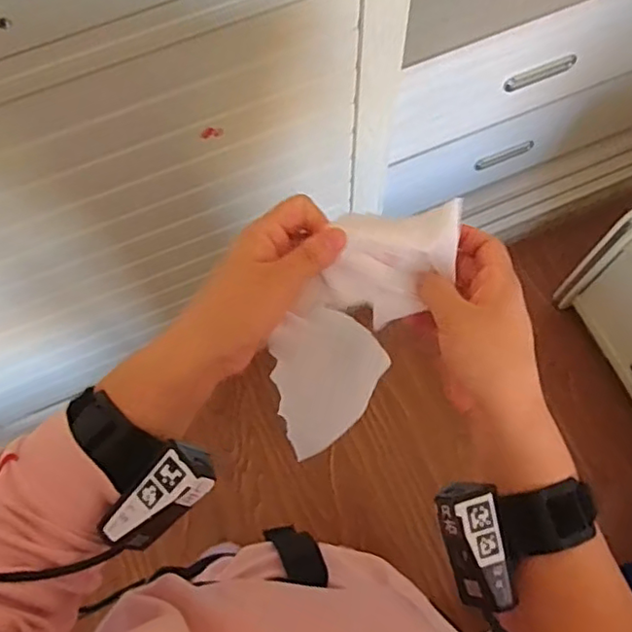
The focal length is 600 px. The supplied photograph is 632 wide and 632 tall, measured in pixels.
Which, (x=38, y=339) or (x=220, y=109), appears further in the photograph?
(x=38, y=339)

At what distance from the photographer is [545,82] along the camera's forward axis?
1.131 meters

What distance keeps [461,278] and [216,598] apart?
0.271m

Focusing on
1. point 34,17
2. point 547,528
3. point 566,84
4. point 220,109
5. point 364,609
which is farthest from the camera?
point 566,84

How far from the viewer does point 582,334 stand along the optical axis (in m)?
1.430

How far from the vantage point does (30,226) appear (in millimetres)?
779

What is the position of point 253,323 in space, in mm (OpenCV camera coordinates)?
(-37, 4, 356)

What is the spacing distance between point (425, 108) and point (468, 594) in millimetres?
863

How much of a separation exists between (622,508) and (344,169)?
3.345 feet

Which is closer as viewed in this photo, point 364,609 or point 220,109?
point 364,609

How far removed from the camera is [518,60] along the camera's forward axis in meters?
1.046

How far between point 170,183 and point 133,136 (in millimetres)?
115

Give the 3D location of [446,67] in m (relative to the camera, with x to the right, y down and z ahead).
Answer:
(0.210, -0.398, 0.969)

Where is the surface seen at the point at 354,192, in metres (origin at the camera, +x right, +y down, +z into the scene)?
(0.064, -0.208, 1.015)

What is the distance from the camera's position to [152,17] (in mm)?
574

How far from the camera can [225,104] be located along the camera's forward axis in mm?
728

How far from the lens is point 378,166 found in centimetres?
103.0

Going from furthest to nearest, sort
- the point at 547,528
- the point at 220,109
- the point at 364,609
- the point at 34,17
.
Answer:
the point at 220,109 > the point at 34,17 > the point at 364,609 > the point at 547,528

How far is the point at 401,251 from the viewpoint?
40.0cm

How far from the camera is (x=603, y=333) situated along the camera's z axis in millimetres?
1328

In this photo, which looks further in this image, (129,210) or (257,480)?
(257,480)

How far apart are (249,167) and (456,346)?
0.567 m

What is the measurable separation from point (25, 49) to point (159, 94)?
158 mm
